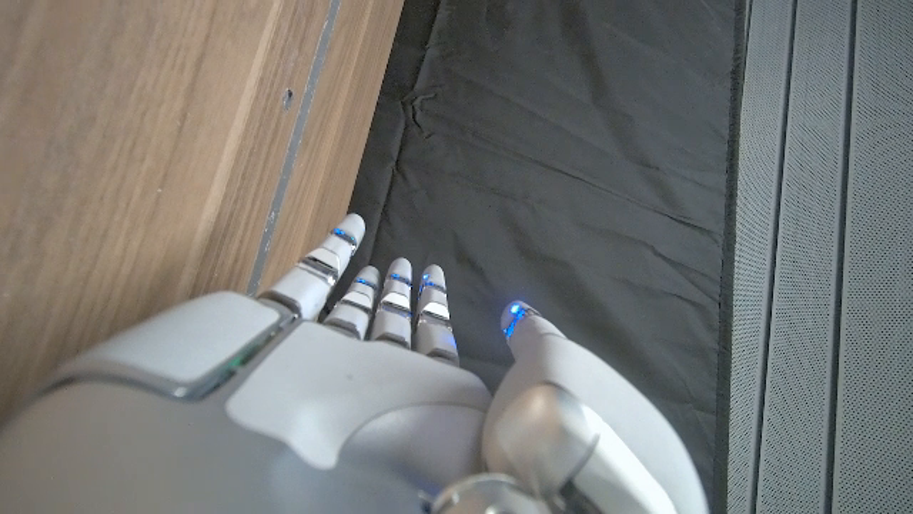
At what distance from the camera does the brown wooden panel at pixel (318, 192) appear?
356 mm.
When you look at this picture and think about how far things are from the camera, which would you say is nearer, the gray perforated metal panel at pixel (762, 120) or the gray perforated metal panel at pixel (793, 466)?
The gray perforated metal panel at pixel (793, 466).
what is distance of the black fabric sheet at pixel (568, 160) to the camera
653 mm.
